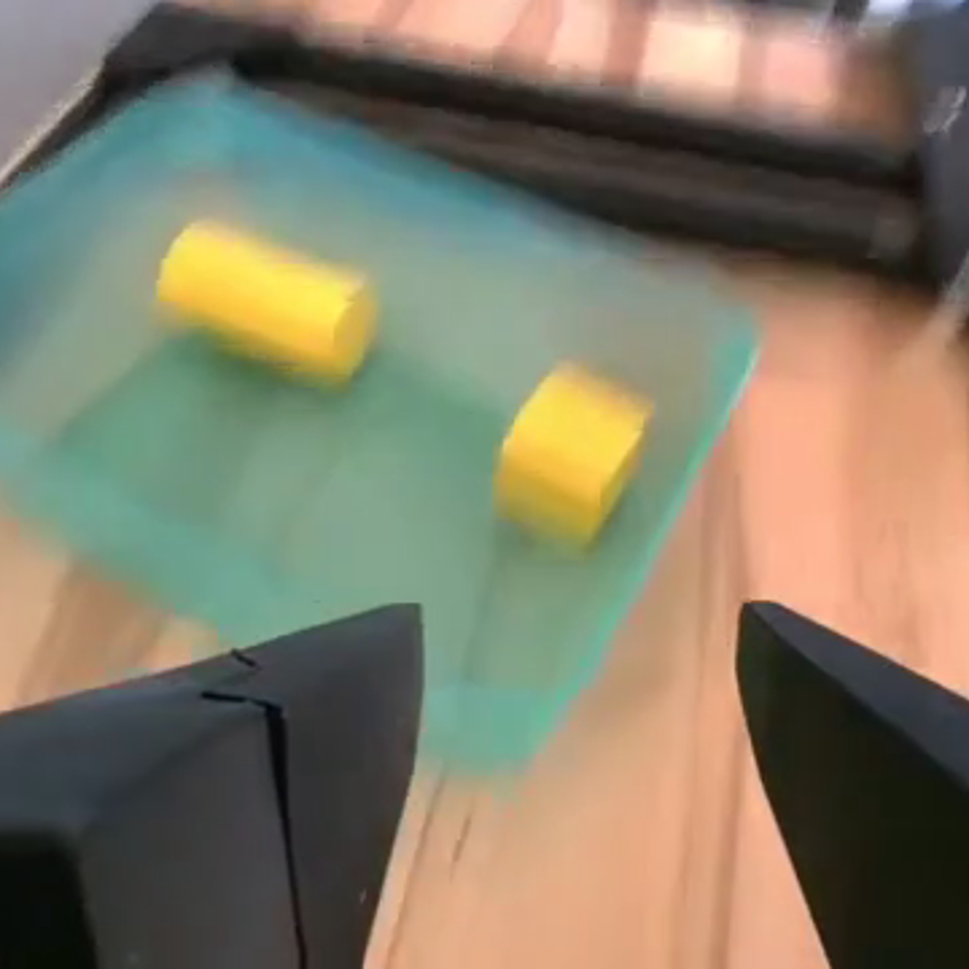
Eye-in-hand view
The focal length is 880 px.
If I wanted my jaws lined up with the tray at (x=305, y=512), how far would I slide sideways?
6 centimeters left.
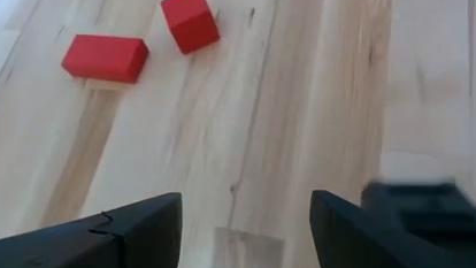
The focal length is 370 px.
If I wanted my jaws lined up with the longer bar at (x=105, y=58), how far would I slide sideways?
9 centimeters left.
